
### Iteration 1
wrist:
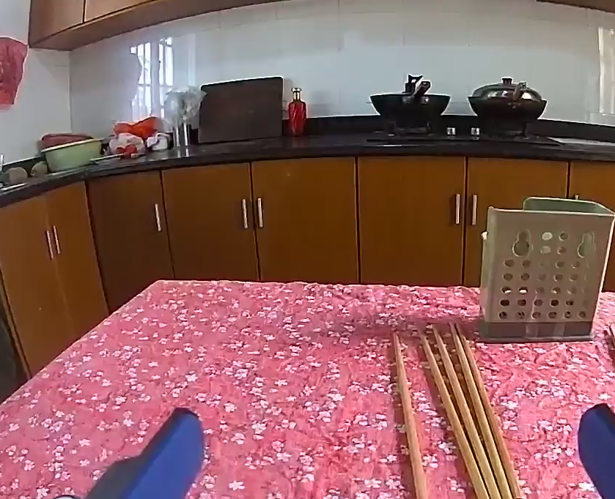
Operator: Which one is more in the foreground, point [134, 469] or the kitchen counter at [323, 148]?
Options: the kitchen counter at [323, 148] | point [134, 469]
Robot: point [134, 469]
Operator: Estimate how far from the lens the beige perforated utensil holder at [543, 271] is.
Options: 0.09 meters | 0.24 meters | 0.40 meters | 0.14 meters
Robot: 0.40 meters
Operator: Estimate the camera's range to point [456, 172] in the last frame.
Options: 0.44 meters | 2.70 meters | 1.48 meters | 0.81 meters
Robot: 1.48 meters
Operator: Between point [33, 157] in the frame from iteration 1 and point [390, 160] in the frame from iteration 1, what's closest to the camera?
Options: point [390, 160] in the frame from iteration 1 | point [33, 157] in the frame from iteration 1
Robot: point [390, 160] in the frame from iteration 1

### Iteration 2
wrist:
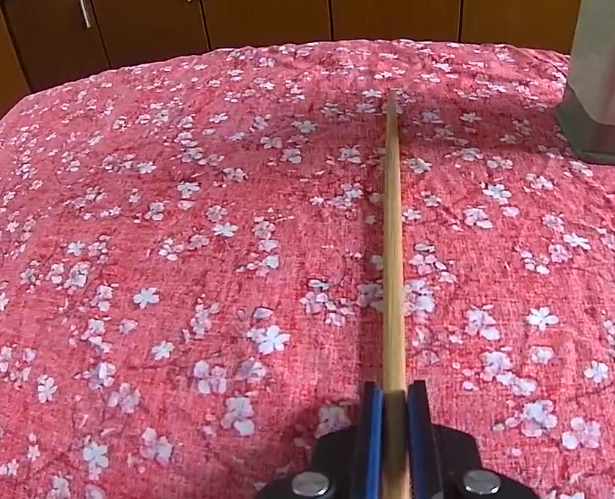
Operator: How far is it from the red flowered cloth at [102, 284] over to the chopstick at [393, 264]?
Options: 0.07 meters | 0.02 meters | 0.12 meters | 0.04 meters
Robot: 0.12 meters
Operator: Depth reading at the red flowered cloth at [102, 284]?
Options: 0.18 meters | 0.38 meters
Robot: 0.18 meters
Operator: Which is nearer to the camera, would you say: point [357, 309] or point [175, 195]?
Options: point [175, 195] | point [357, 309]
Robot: point [357, 309]
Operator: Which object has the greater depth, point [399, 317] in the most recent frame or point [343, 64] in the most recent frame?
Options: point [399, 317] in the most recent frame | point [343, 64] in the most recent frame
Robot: point [343, 64] in the most recent frame
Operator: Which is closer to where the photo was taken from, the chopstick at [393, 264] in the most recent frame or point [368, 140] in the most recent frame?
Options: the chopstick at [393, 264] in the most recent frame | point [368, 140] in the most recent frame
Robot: the chopstick at [393, 264] in the most recent frame
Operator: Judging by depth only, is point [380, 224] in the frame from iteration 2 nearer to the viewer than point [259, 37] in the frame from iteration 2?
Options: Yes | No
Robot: Yes
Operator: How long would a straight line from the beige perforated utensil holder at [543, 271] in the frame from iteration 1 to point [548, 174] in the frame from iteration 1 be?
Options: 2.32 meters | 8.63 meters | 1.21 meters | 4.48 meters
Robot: 1.21 meters
